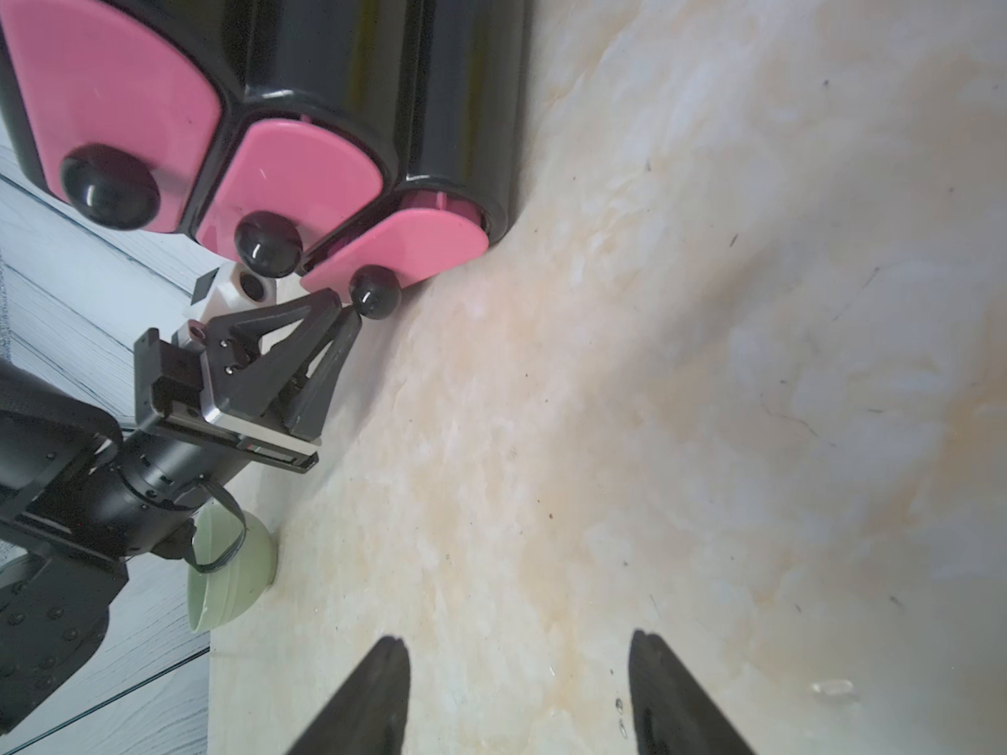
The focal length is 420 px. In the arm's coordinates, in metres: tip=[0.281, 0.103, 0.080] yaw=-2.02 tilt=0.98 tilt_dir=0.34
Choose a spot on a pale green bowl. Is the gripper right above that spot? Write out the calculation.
Pale green bowl: pixel (223, 593)
Going straight down, the gripper lands at: (671, 587)
Error right in the picture ≈ -0.407 m
Error up in the picture ≈ -0.071 m
Picture right, in the arm's axes = (cos(yaw), sin(yaw)) = (cos(-2.02), sin(-2.02)) = (-0.434, -0.901)
Picture up, in the arm's axes = (-sin(yaw), cos(yaw)) = (0.901, -0.434)
Move = error right * picture right + error up * picture up = -0.407 * (-0.434, -0.901) + (-0.071) * (0.901, -0.434) = (0.113, 0.398) m
New position = tip + move = (0.281, 0.103) + (0.113, 0.398) = (0.394, 0.501) m
Distance to move = sqrt(0.113^2 + 0.398^2) = 0.414 m
Lined up (within 0.02 m)? 0.414 >= 0.02, so no
